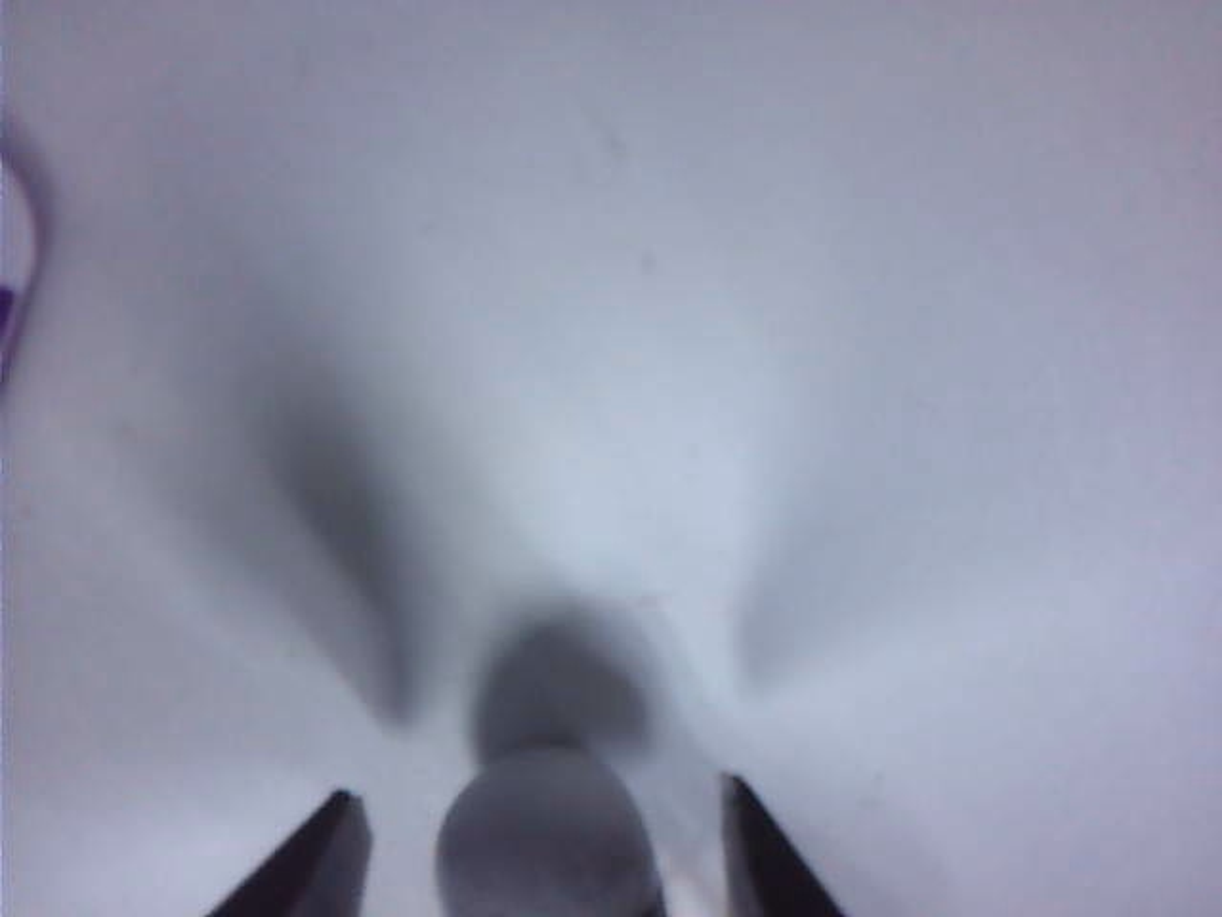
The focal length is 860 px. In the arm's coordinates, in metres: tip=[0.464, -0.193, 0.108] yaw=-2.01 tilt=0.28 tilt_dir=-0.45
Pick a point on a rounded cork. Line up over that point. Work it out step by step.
Rounded cork: pixel (543, 845)
Going straight down, the gripper lands at: (545, 790)
Offset right in the image: about 0.000 m
Offset up in the image: about -0.004 m
Image right, in the arm's axes = (cos(yaw), sin(yaw)) = (cos(-2.01), sin(-2.01)) = (-0.425, -0.905)
Image up, in the arm's axes = (-sin(yaw), cos(yaw)) = (0.905, -0.425)
Move = offset right * image right + offset up * image up = 0.000 * (-0.425, -0.905) + (-0.004) * (0.905, -0.425) = (-0.004, 0.002) m
New position = tip + move = (0.464, -0.193) + (-0.004, 0.002) = (0.460, -0.191) m
Distance to move = sqrt((-0.004)^2 + 0.002^2) = 0.004 m
Lined up before the move (within 0.02 m)? 0.004 < 0.02, so yes
